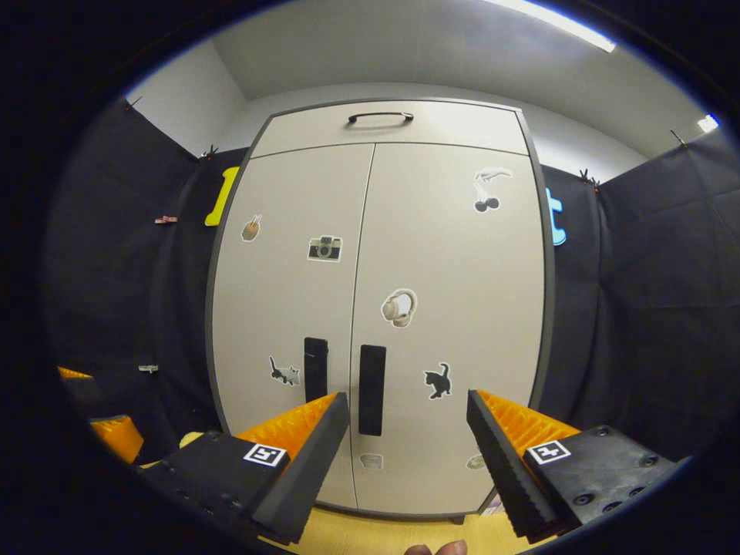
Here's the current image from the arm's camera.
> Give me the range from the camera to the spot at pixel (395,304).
304 millimeters.
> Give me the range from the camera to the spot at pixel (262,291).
348 millimeters.
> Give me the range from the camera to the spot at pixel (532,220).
278 millimeters.
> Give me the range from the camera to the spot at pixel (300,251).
344 millimeters.
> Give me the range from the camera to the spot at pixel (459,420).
262 millimeters.
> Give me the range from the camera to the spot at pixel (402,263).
310 millimeters.
